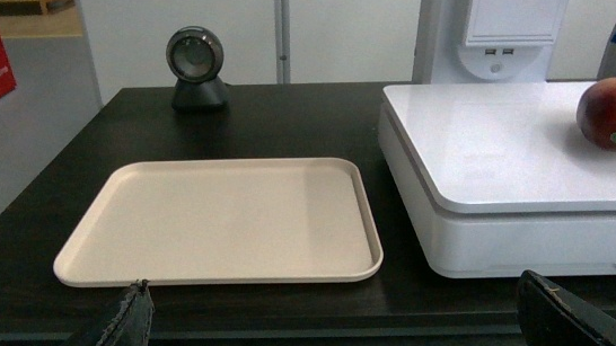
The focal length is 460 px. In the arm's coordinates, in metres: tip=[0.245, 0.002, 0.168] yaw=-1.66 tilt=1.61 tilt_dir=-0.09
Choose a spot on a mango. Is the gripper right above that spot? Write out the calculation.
Mango: pixel (610, 113)
Going straight down, the gripper lands: below the picture
Gap right in the picture ≈ 0.267 m
Gap up in the picture ≈ 0.291 m
Picture right, in the arm's axes = (cos(yaw), sin(yaw)) = (cos(-1.66), sin(-1.66)) = (-0.089, -0.996)
Picture up, in the arm's axes = (-sin(yaw), cos(yaw)) = (0.996, -0.089)
Move = gap right × picture right + gap up × picture up = 0.267 × (-0.089, -0.996) + 0.291 × (0.996, -0.089) = (0.266, -0.292) m
New position = tip + move = (0.245, 0.002) + (0.266, -0.292) = (0.511, -0.290) m
Length of the move = √(0.266² + (-0.292)²) = 0.395 m
Lined up (within 0.02 m)? 0.395 ≥ 0.02, so no
